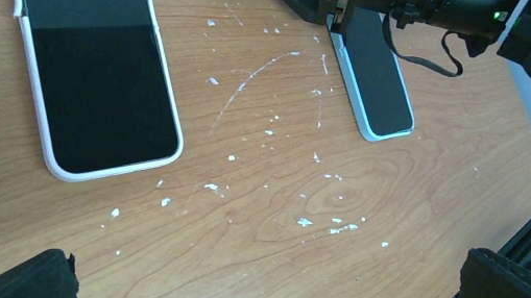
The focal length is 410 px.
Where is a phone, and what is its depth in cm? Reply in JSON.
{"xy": [104, 103], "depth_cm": 22.6}
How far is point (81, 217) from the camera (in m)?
0.213
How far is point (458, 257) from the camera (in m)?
0.409
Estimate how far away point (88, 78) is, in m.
0.224
